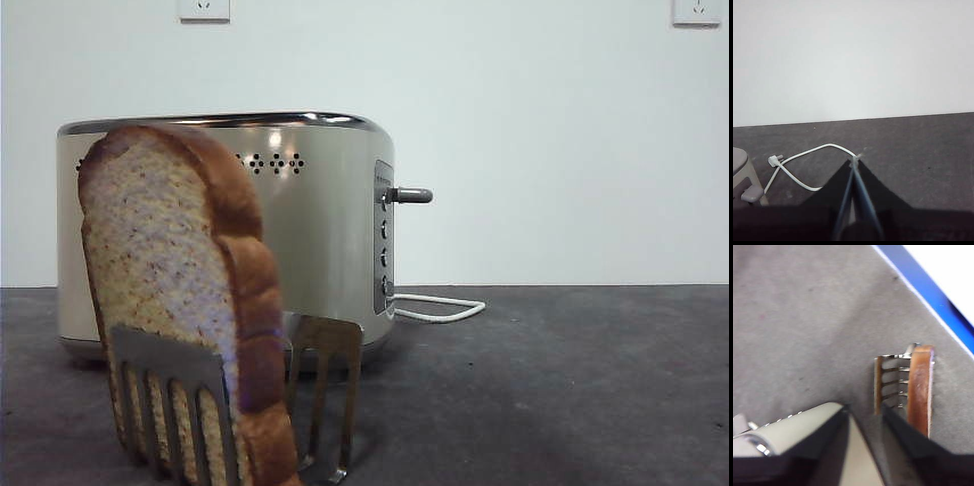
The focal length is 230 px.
How far must you still advance to be level with the bread at 921,389 (meters)?
~0.071 metres

How far must you still advance to be level with the toaster at 795,429 (meters)?
~0.127 metres

To line the hand up with the toaster at 795,429, how far left or right, and how far up or down (meters)?
0.084 metres to the left, 0.099 metres down

How far left or right of the fingertips is the bread at 921,389 (meters)?
0.047 metres to the right

